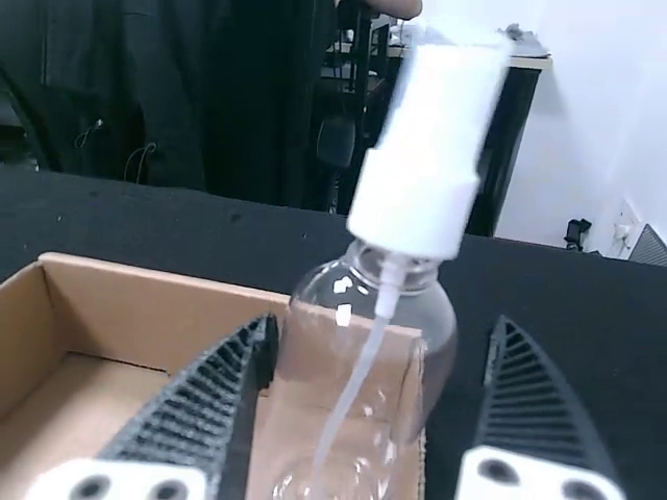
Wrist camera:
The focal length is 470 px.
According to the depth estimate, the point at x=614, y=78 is 50in from the camera.
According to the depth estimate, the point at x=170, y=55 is 22in from the camera.
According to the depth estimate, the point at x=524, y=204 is 60in from the camera.
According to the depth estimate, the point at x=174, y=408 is 3in from the camera.
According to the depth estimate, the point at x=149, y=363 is 8in from the camera.
